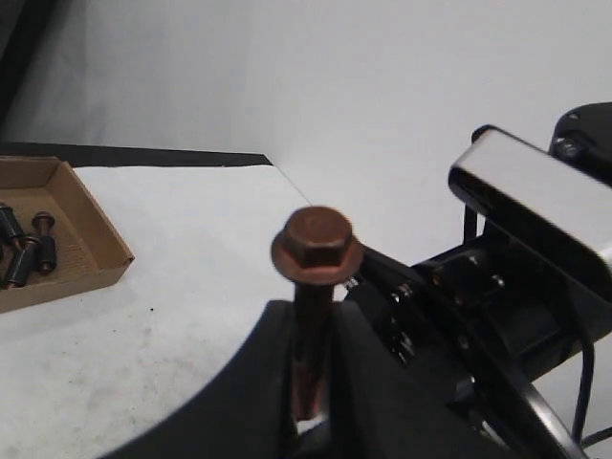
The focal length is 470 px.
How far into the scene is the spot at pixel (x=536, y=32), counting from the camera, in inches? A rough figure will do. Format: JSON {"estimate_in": 26}
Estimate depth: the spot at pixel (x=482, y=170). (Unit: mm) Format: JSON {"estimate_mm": 163}
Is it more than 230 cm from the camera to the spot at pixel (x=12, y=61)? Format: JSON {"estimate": false}
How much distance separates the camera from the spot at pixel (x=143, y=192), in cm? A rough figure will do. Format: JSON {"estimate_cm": 65}
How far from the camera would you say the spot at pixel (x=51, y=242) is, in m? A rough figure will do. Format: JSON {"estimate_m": 0.47}
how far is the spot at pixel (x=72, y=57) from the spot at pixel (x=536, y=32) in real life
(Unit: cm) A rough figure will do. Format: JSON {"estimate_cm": 119}
